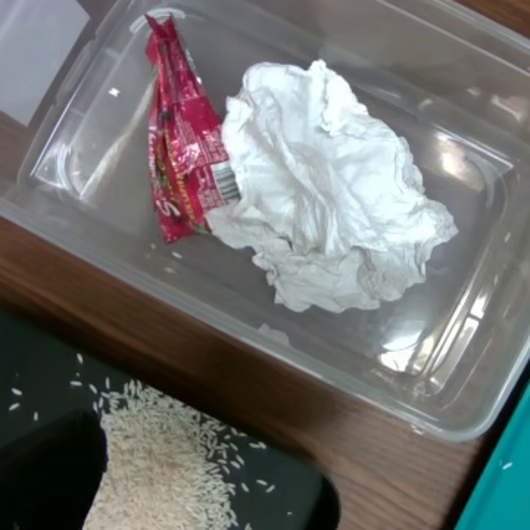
Operator: Could you estimate how far the red wrapper at (190,168) is from the fingertips of the gripper? Reply in plain English.
Robot: The red wrapper at (190,168) lies roughly 23.9 centimeters from the fingertips.
Operator: From the fingertips, how far forward (along the gripper axis) is the white tissue at (334,215)? Reply in plain English.
Robot: To be level with the white tissue at (334,215), the gripper must still advance 20.1 centimeters.
